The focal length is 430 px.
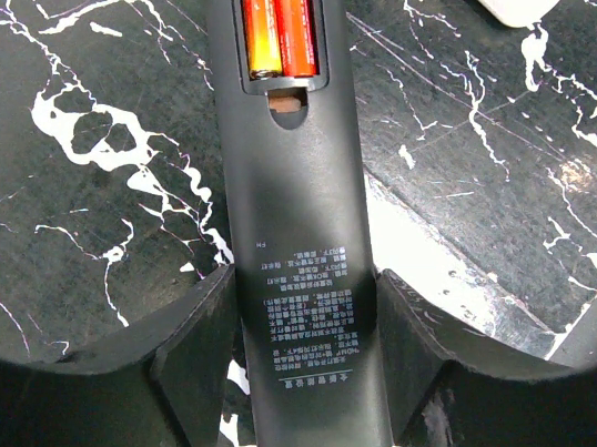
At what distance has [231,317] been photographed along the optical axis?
0.404ft

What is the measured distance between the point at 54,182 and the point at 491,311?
162 millimetres

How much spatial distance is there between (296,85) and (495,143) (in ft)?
0.26

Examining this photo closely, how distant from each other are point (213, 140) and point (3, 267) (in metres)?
0.08

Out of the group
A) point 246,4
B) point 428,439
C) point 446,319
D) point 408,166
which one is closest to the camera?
point 428,439

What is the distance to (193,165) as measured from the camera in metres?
0.15

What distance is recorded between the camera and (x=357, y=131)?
141 mm

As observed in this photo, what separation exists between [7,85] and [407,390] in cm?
15.9

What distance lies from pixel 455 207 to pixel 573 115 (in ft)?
0.19

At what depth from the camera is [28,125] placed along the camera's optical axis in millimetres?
150

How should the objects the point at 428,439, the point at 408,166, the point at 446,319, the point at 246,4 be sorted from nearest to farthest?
the point at 428,439
the point at 446,319
the point at 246,4
the point at 408,166

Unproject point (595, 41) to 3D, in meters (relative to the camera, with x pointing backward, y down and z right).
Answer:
(-0.158, -0.069, 0.112)

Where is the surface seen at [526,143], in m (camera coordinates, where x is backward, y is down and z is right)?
(-0.157, -0.030, 0.085)

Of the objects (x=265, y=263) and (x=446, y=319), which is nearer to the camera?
(x=446, y=319)

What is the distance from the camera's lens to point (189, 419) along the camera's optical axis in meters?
0.08

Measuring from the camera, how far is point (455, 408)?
2.46 inches

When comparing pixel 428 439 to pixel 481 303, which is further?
pixel 481 303

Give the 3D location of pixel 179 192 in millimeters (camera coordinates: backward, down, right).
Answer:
(-152, -11, -42)

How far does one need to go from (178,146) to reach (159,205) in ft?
0.07

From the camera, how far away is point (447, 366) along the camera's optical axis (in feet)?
0.23

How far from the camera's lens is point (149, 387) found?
0.06 m

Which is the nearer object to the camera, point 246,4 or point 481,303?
point 246,4

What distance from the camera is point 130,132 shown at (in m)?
0.15
